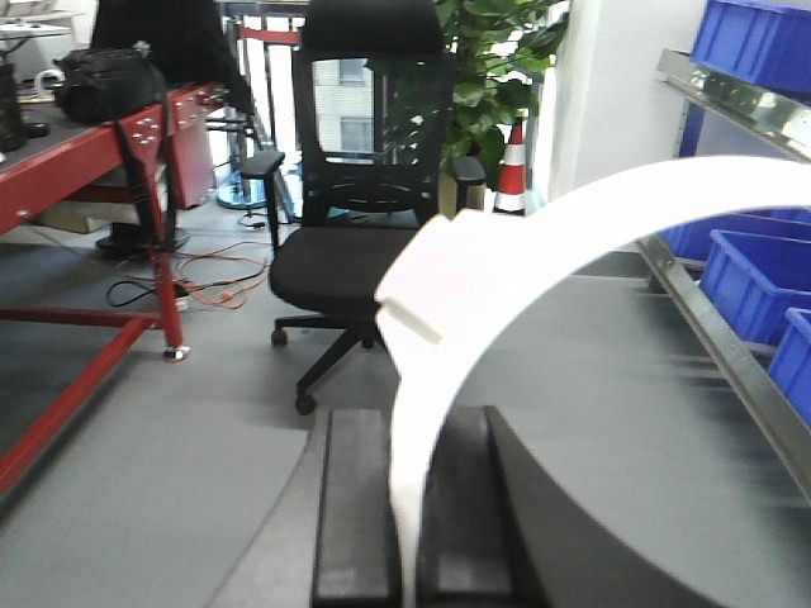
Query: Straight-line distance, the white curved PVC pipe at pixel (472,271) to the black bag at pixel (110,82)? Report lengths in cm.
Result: roughly 168.4 centimetres
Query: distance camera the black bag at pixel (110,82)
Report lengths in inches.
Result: roughly 60.5 inches
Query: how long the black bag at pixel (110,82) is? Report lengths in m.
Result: roughly 0.284 metres
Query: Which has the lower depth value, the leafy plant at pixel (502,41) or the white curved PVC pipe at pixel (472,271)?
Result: the white curved PVC pipe
